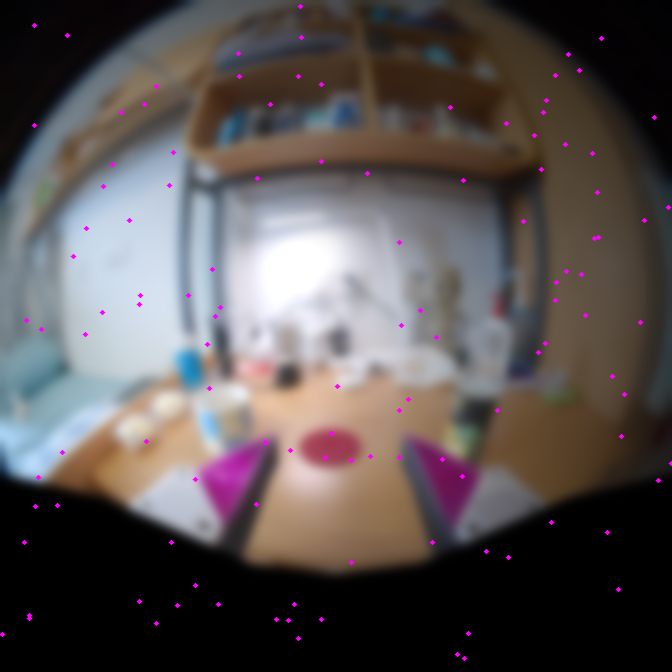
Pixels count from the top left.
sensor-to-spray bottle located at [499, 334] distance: 23.0 cm
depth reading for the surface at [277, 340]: 62.0 cm
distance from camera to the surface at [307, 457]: 33.1 cm
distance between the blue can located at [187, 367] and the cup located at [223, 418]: 25.6 cm
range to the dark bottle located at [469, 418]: 24.2 cm
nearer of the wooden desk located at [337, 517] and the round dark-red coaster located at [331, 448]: The wooden desk
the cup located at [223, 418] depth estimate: 30.0 cm
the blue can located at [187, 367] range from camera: 48.5 cm
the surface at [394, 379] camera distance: 58.8 cm
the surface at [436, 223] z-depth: 68.5 cm
